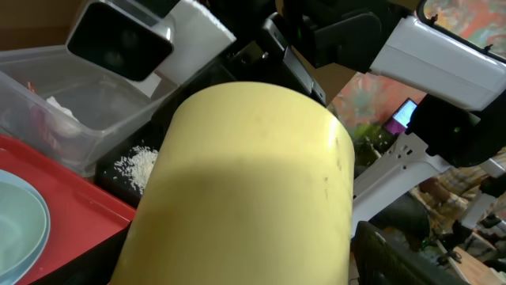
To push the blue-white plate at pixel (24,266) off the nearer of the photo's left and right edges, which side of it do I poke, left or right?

right

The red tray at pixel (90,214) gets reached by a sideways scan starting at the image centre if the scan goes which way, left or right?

left

